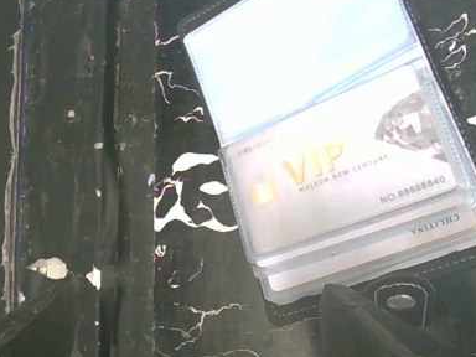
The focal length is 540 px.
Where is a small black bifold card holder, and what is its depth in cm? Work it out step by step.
Position in the image: (358, 179)
Edge pixels: (227, 179), (446, 81)
Apparent span = √((446 - 227)² + (179 - 81)²) = 240 px
Real span ≈ 9.9 cm
Depth = focal length · real span / apparent span = 540 · 9.9 / 240 = 22.3 cm
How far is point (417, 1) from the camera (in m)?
0.225
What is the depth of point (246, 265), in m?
0.252
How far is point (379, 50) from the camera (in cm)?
22.1
